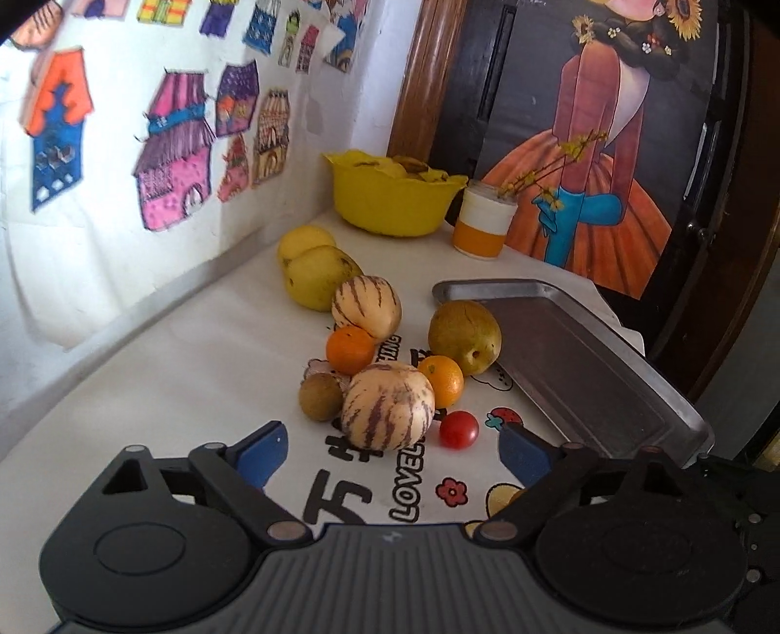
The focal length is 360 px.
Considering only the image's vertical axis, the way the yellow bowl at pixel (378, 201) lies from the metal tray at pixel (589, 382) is up.
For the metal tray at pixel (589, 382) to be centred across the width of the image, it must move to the left.
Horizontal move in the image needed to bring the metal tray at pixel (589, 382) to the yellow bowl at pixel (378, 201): left.
